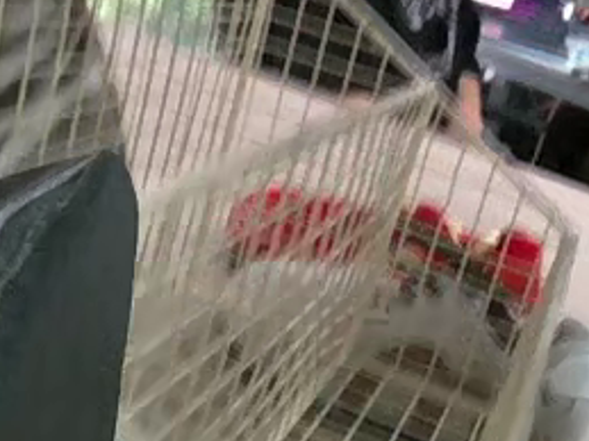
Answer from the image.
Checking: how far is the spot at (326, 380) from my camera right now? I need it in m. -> 0.357 m
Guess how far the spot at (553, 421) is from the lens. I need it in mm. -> 331 mm
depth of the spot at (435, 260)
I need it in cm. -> 34.5 cm
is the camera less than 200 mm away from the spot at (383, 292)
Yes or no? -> No
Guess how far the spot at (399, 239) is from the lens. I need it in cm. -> 35.1 cm
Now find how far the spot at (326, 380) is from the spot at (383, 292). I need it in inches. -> 1.6 in
